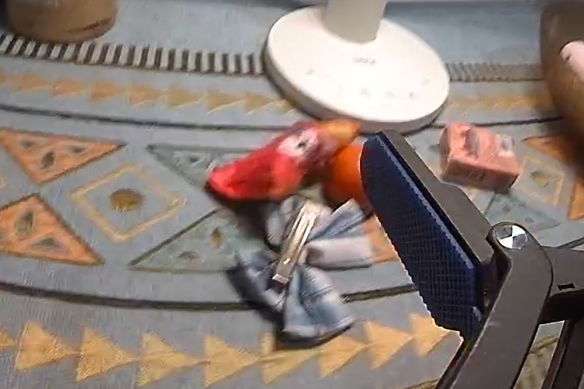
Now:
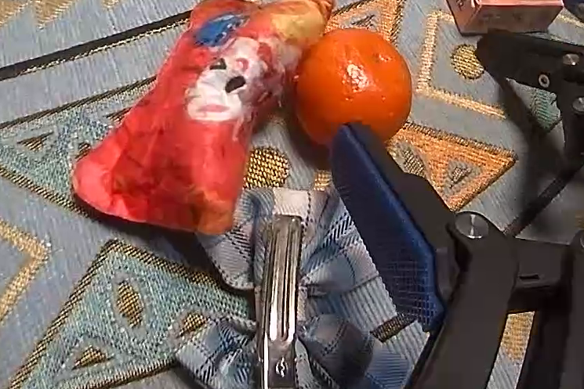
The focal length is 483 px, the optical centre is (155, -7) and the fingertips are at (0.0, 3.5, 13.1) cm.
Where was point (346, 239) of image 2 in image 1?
[342, 236]
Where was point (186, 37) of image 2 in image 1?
[283, 133]
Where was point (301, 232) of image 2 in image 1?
[315, 220]
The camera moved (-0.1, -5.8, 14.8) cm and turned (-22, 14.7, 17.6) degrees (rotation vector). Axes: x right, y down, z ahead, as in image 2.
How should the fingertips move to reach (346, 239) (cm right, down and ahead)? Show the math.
Same point in image 1: (342, 236)
Lens distortion: noticeable, but triangulation still works here
With the camera's turn undone = (342, 236) rotated by (22, -14.7, -17.6) degrees = (229, -13)
Parallax in y = -13 - 239 = -252 px
Pixels from centre = -13 - (-7) = -6 px
Depth = (focal length · move down - pixels from centre · move ahead) / parallax = (483 · (-5.8) - (-6) · 14.8) / (-252) = (-2801.4 - (-88.8)) / (-252) = -2712.6 / (-252) = 10.8 cm
Right of the camera ≈ 5.0 cm
Down from the camera ≈ 6.5 cm
Offset = (right, down, depth) - fingertips = (5.0, 6.5, 10.8) - (0.0, 3.5, 13.1) = (5.0, 3.0, -2.3) cm
Is that point where the fingertips would close? no
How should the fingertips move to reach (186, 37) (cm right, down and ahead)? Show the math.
Same point in image 1: (283, 133)
Lens distortion: small
With the camera's turn undone = (283, 133) rotated by (22, -14.7, -17.6) degrees = (161, -80)
Parallax in y = -80 - 37 = -117 px
Pixels from centre = -80 - (-7) = -73 px
Depth = (focal length · move down - pixels from centre · move ahead) / parallax = (483 · (-5.8) - (-73) · 14.8) / (-117) = (-2801.4 - (-1080.4)) / (-117) = -1721 / (-117) = 14.7 cm
Right of the camera = (x - centre x) · depth / focal length = (186 - 155) · 14.7 / 483 = 0.9 cm
Down from the camera = (y - centre y) · depth / focal length = (37 - (-7)) · 14.7 / 483 = 1.3 cm
Offset = (right, down, depth) - fingertips = (0.9, 1.3, 14.7) - (0.0, 3.5, 13.1) = (0.9, -2.2, 1.6) cm
Is that point where the fingertips would close? no
